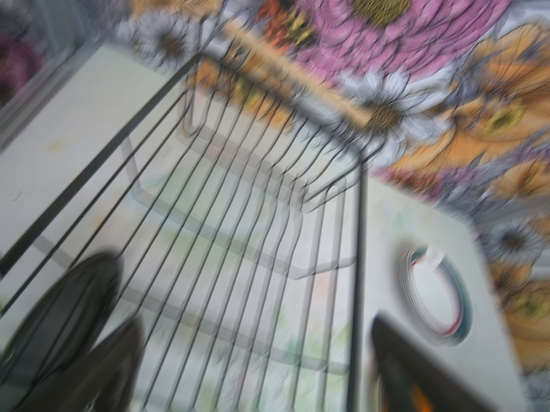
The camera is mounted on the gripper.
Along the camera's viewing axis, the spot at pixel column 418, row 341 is 50.2 cm out.
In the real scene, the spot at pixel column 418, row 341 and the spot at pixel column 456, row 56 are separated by 50.7 cm, point to point.
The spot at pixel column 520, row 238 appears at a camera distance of 73.5 cm.
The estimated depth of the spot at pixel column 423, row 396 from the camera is 7.5 cm.
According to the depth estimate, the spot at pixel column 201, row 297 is 34.0 cm from the camera.
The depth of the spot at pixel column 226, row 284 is 36.4 cm.
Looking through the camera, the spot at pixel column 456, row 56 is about 42.0 cm away.
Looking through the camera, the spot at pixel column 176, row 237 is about 35.3 cm away.
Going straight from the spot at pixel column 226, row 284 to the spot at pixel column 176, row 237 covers 10.5 cm.
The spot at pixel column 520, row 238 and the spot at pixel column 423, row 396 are 93.7 cm apart.
